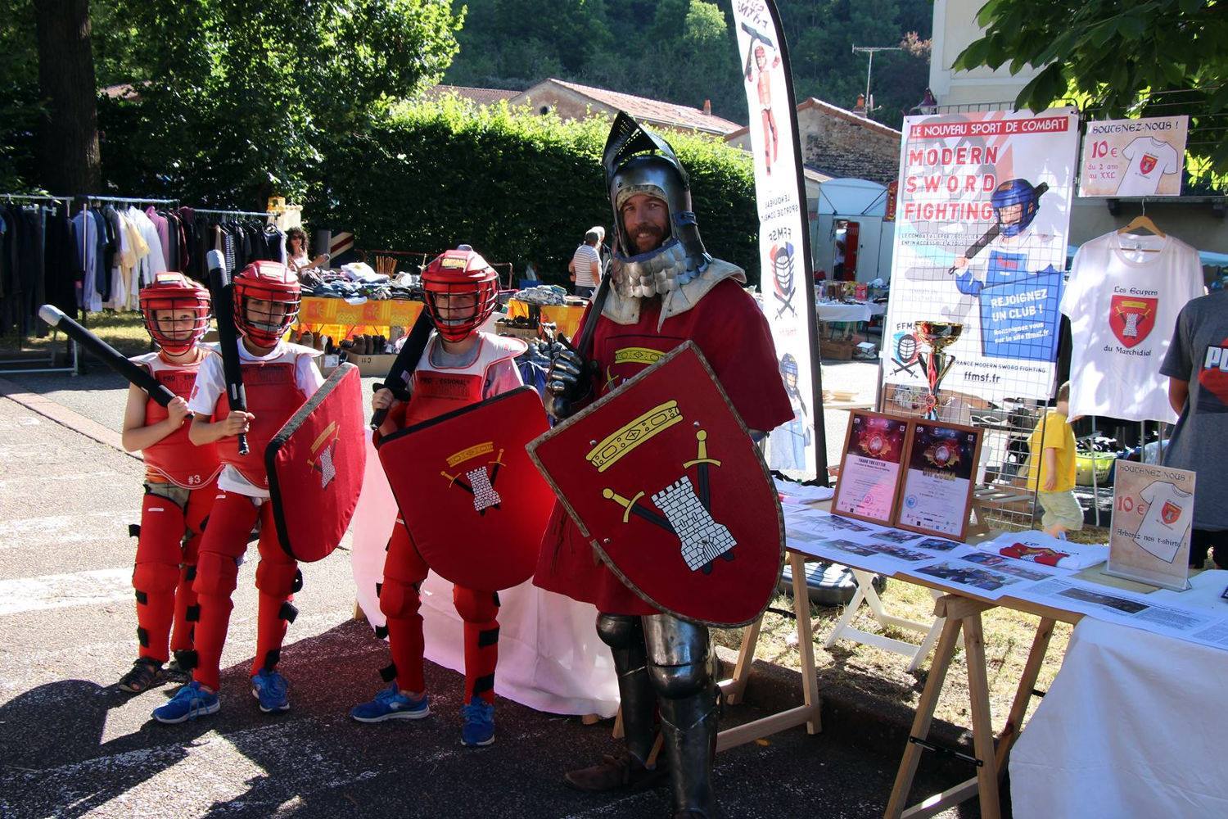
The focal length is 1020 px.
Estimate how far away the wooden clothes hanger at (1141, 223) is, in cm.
561.3
